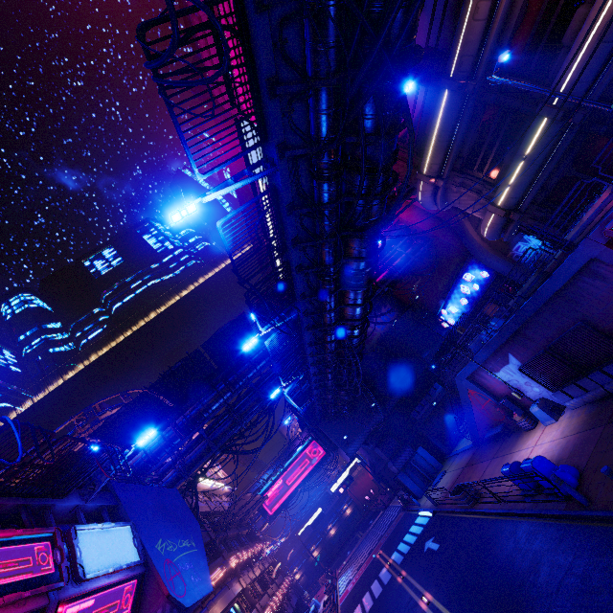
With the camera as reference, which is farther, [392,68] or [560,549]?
[560,549]

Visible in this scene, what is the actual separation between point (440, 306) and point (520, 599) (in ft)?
105

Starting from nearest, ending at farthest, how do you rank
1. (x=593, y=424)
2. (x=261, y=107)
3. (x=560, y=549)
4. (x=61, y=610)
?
(x=261, y=107) → (x=61, y=610) → (x=560, y=549) → (x=593, y=424)

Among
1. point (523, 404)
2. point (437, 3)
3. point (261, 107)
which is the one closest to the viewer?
point (261, 107)

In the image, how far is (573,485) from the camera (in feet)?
34.6

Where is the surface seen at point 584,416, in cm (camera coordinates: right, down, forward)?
(1228, 484, 1352)

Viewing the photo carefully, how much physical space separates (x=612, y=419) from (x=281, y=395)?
1974 cm

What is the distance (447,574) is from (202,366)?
19.5 m

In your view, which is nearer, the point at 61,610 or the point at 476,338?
the point at 61,610

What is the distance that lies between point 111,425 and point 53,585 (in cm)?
1400

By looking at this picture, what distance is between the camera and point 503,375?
1800cm

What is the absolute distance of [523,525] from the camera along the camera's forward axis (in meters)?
12.2

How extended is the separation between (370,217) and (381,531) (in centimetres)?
4023

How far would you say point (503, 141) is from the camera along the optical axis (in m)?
15.9

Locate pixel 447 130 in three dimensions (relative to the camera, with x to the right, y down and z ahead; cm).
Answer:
(761, -946, 1650)

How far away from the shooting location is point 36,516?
33.7ft

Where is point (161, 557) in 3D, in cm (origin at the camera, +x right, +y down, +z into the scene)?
(-620, 1075, 1310)

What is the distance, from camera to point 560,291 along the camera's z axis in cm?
1233

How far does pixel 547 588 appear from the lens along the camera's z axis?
895 centimetres

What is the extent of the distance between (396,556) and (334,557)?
44.0 metres

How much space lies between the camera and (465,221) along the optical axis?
29.8 meters

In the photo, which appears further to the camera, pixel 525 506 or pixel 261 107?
pixel 525 506

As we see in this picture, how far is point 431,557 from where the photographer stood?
1797cm
